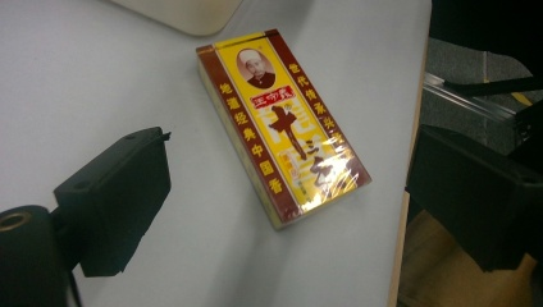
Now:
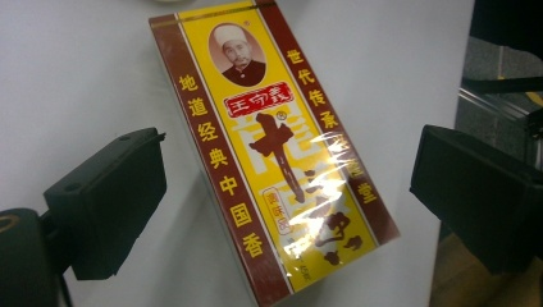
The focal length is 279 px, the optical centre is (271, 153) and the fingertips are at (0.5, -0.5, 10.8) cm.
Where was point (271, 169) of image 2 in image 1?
[284, 140]
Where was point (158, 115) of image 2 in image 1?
[202, 112]
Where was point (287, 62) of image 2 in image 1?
[289, 72]
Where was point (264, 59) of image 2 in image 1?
[274, 71]
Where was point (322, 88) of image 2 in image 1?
[314, 88]
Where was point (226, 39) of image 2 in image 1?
[247, 58]
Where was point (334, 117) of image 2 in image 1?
[323, 106]
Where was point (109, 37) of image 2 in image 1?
[164, 62]
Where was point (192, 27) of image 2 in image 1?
[225, 52]
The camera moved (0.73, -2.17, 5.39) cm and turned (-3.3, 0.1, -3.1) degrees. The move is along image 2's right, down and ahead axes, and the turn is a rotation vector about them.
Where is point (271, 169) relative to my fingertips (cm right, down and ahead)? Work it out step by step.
In image 1: (284, 140)
Lens distortion: small
With the camera's turn undone = (284, 140) rotated by (3.3, -0.1, 3.1) degrees = (285, 125)
Disparity in y = 125 − 169 = -44 px
Pixels from centre = 125 − 153 = -28 px
Depth = (focal length × move down − pixels from centre × move ahead) / disparity = (279 × (-2.17) − (-28) × 5.39) / (-44) = (-605.43 − (-150.92)) / (-44) = -454.51 / (-44) = 10.3 cm
Right of the camera = (x − centre x) × depth / focal length = (271 − 271) × 10.3 / 279 = 0.0 cm
Down from the camera = (y − centre y) × depth / focal length = (169 − 153) × 10.3 / 279 = 0.6 cm
From the fingertips = (right, down, depth) − fingertips = (0.0, 0.6, 10.3) − (0.5, -0.5, 10.8) = (-0.5, 1.1, -0.5) cm
Would closing now pinch that exact spot? yes
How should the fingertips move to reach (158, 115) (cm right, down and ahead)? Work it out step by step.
In image 1: (202, 112)
Lens distortion: small
With the camera's turn undone = (202, 112) rotated by (3.3, -0.1, 3.1) degrees = (204, 92)
Disparity in x = 204 − 158 = 46 px
Pixels from centre = 204 − 271 = -67 px
Depth = (focal length × move right − pixels from centre × move ahead) / disparity = (279 × 0.73 − (-67) × 5.39) / 46 = (203.67 − (-361.13)) / 46 = 564.8 / 46 = 12.3 cm
Right of the camera = (x − centre x) × depth / focal length = (158 − 271) × 12.3 / 279 = -5.0 cm
Down from the camera = (y − centre y) × depth / focal length = (115 − 153) × 12.3 / 279 = -1.7 cm
From the fingertips = (right, down, depth) − fingertips = (-5.0, -1.7, 12.3) − (0.5, -0.5, 10.8) = (-5.5, -1.2, 1.5) cm
Would closing now pinch that exact spot? no
